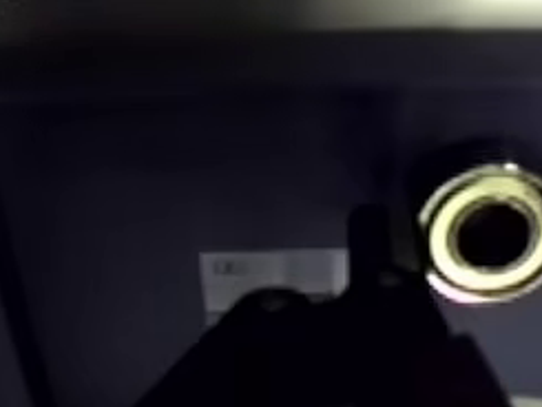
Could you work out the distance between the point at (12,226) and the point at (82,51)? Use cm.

4.9

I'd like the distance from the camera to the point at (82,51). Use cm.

17.6

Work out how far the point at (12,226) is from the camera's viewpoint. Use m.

0.198

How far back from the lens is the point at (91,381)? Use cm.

21.8

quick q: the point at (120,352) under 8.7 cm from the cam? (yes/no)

No

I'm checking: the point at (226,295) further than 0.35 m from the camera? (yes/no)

No

